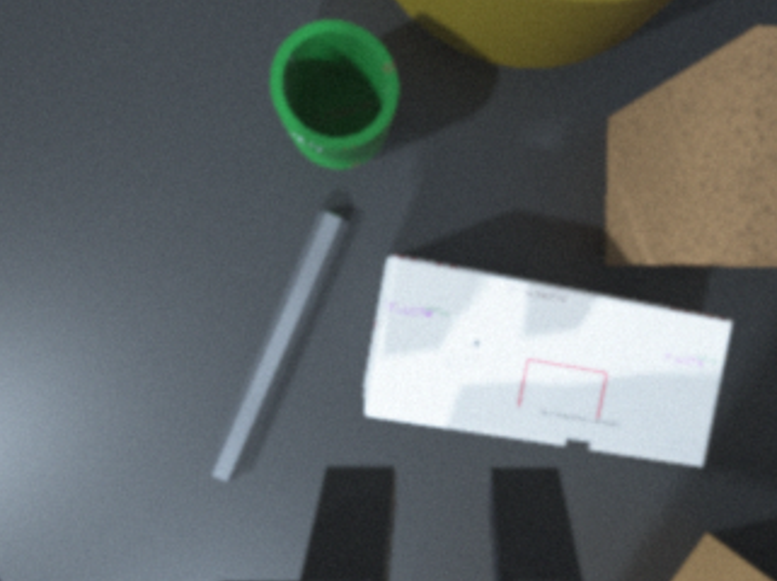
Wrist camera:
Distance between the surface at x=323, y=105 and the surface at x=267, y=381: 8.0 centimeters
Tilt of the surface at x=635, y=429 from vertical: 90°
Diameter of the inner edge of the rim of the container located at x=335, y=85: 2.5 centimeters
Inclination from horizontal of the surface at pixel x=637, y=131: 90°
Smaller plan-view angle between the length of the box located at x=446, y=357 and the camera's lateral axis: 10°
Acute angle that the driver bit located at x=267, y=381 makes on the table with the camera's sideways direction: 66°
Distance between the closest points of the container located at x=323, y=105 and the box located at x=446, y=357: 2.8 centimeters
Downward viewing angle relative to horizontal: 87°
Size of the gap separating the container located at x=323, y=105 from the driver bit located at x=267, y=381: 1.3 centimeters
